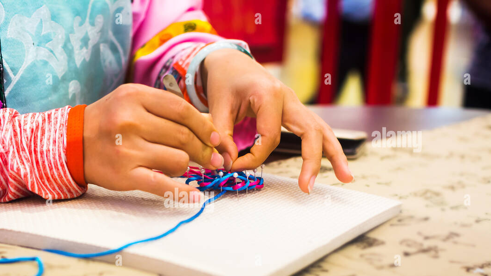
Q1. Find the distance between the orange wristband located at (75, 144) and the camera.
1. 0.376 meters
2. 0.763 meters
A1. 2. 0.763 meters

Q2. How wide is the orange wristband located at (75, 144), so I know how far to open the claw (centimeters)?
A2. 1.4 centimeters

